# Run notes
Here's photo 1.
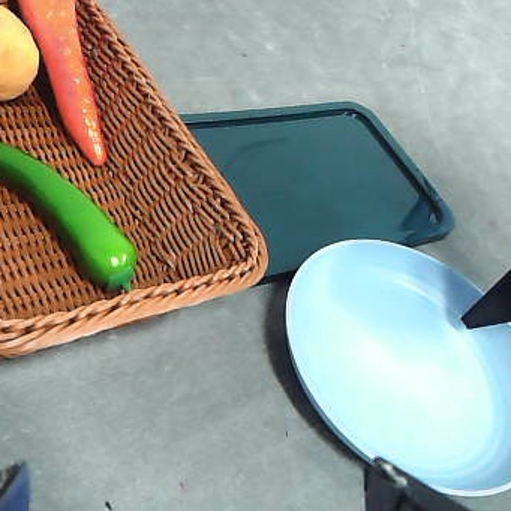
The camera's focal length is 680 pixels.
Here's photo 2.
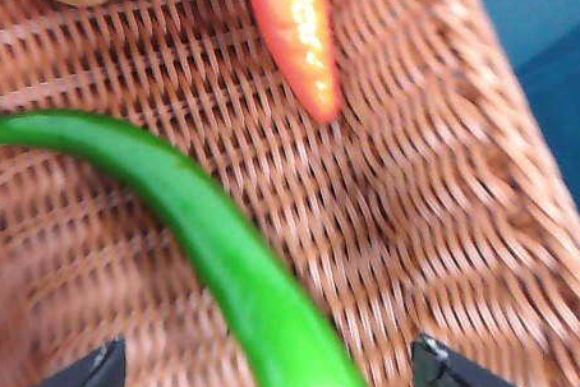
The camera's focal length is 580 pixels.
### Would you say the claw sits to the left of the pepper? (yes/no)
no

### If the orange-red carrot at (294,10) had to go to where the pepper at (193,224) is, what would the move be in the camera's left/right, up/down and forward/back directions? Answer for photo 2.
left 3.3 cm, down 7.3 cm, back 1.2 cm

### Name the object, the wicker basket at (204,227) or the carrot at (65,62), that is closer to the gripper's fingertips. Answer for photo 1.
the wicker basket

